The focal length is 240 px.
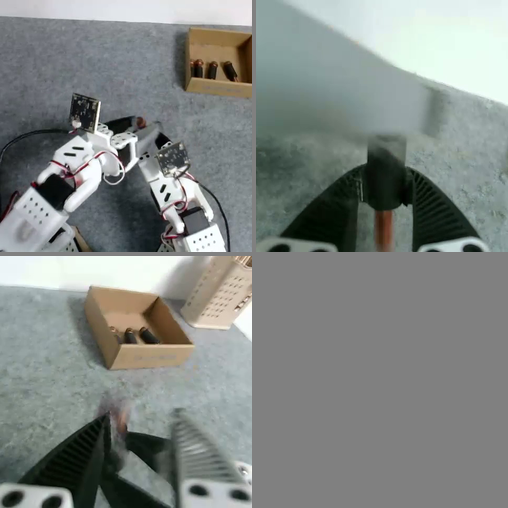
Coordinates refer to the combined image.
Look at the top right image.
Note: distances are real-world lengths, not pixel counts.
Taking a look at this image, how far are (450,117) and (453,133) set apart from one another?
4.1 cm

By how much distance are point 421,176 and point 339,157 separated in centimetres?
17.9

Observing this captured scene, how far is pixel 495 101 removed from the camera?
1.379 feet

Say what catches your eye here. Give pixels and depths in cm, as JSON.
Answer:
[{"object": "copper bolt", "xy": [383, 228], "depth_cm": 12.3}, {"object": "black sleeve", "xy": [386, 158], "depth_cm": 11.1}]

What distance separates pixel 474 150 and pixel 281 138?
0.248m

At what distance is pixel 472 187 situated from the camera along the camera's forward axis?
261 mm

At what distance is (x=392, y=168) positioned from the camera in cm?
11.2

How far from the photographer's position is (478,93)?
437mm

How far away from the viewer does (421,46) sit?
0.451 metres

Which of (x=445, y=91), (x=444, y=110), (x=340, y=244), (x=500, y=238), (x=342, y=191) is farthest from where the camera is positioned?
(x=445, y=91)

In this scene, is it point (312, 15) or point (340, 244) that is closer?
point (340, 244)

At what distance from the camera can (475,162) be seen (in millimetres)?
294

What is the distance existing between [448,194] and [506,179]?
0.269 ft

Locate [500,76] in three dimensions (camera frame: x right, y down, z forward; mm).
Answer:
(209, -87, 404)

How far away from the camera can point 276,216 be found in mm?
216

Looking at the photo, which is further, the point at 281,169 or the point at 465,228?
the point at 281,169

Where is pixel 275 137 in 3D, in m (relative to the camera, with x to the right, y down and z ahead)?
(-0.128, 0.014, 0.297)

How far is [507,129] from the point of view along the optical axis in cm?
35.8
